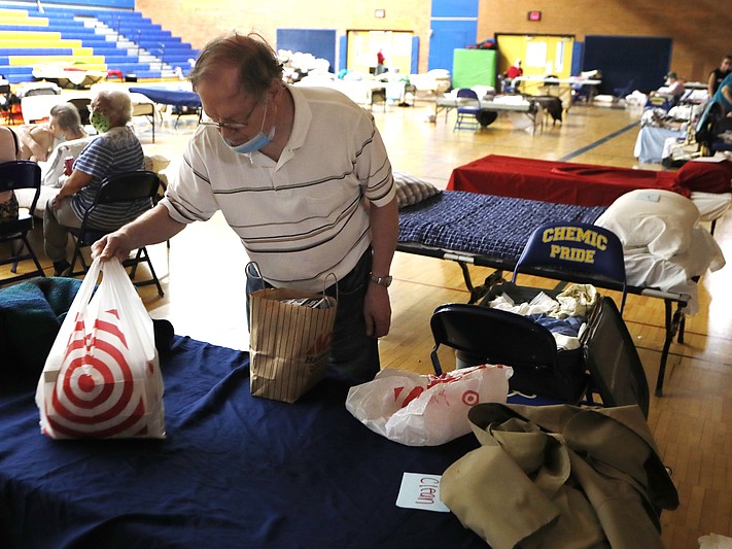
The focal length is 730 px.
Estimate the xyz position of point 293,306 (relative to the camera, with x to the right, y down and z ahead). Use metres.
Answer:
(-0.16, 0.07, 1.62)

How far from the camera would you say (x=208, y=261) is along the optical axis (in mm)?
5071

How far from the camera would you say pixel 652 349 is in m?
3.78

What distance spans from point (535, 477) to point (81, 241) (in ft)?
11.7

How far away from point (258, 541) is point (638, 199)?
3019 mm

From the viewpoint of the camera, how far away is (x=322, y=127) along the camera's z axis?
178 cm

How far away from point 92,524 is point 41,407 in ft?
1.01

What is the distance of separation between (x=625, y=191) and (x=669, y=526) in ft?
11.4

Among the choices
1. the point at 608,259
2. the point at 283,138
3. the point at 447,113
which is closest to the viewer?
the point at 283,138

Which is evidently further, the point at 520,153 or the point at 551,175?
the point at 520,153

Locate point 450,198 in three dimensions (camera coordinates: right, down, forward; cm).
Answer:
(54, -49, 464)

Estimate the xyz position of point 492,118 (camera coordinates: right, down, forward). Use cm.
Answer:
(233, -286, 1340)

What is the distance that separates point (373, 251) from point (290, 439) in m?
0.65

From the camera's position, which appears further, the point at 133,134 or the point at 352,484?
the point at 133,134

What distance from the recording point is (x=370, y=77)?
19.6 m

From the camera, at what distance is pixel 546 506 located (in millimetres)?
1194

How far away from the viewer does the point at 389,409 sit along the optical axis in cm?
162

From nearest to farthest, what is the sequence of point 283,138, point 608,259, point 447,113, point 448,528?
point 448,528 < point 283,138 < point 608,259 < point 447,113

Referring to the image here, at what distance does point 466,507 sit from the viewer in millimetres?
1245

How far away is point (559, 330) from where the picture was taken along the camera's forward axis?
8.61ft

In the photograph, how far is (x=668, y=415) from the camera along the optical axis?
310cm

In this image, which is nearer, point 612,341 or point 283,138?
point 283,138

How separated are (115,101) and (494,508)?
363cm
